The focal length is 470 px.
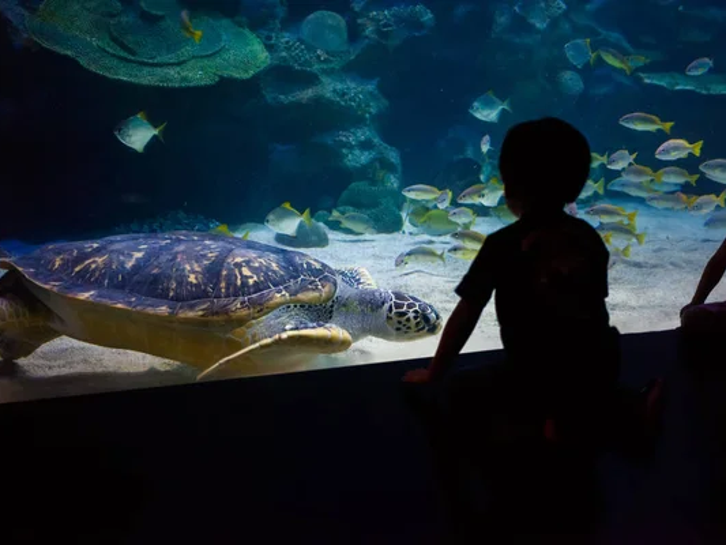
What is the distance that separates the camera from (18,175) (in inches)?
273

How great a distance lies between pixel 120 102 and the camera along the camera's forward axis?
24.6ft

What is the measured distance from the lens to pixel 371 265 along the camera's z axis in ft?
18.0

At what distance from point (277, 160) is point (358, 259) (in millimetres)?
3694

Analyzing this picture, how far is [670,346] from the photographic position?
6.06 ft

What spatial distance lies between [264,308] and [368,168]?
651cm

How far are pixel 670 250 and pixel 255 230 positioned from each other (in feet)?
20.2

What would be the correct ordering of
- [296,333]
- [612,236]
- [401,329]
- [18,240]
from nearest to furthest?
1. [296,333]
2. [401,329]
3. [612,236]
4. [18,240]

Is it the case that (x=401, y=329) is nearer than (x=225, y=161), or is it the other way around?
(x=401, y=329)

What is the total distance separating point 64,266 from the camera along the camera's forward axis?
249 centimetres

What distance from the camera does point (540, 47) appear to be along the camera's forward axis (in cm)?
1143

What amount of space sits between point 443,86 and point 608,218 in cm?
741

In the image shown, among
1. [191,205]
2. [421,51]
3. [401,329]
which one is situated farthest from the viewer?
[421,51]

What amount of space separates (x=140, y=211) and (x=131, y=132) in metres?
2.87

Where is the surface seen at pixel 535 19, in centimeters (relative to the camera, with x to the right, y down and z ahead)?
(407, -594, 1095)

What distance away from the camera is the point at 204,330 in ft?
7.71

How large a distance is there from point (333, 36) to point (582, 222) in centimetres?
795

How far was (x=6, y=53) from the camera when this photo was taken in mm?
6383

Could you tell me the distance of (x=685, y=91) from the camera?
12478 mm

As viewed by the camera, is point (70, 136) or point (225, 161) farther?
point (225, 161)

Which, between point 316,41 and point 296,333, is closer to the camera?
point 296,333

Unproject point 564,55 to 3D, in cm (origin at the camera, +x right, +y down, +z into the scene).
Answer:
(506, -545, 1167)

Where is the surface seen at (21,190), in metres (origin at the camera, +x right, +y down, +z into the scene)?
(-4.95, -1.19, 6.99)
